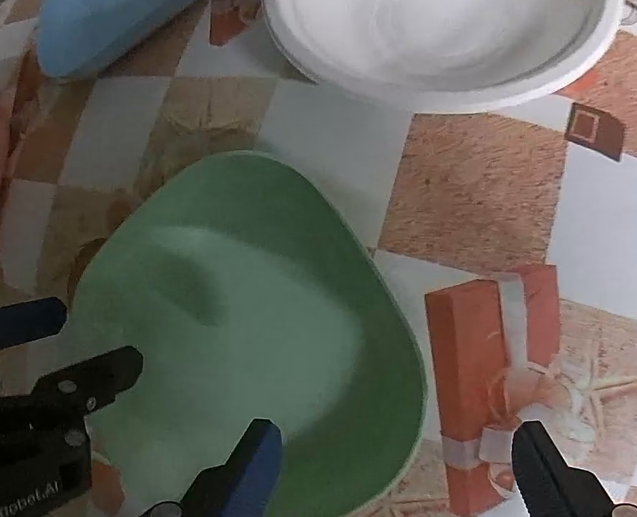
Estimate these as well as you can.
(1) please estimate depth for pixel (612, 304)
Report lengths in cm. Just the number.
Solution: 13.9
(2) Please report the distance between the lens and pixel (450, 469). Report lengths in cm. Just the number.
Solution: 14.9
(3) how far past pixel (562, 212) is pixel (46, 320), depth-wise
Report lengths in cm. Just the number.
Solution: 3.2
